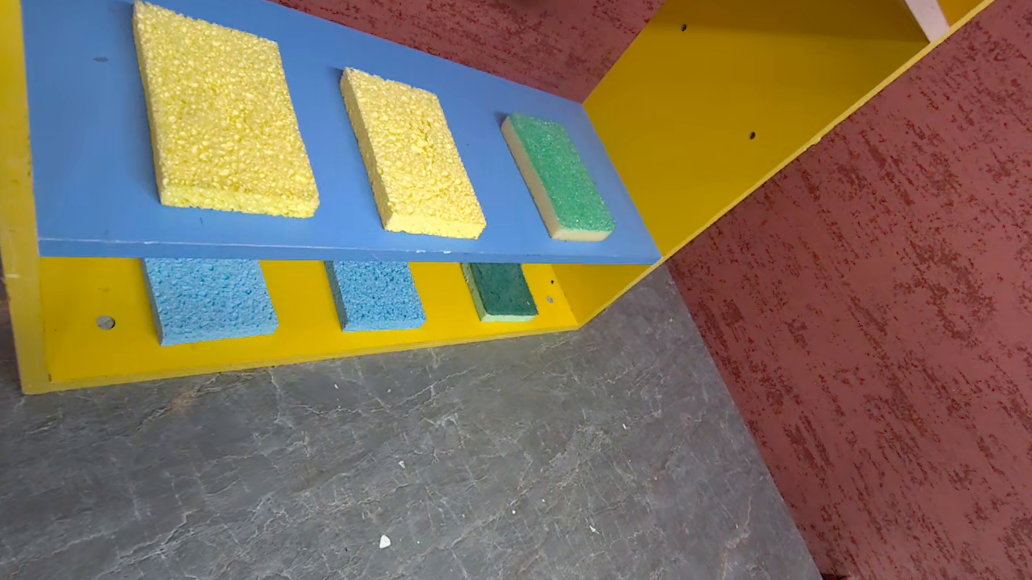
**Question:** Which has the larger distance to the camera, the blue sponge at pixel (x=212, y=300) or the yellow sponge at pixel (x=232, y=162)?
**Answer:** The blue sponge.

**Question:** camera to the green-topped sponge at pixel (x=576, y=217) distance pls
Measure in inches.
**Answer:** Around 17.3 inches.

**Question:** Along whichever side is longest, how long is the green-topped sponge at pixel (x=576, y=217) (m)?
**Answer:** Around 0.121 meters.

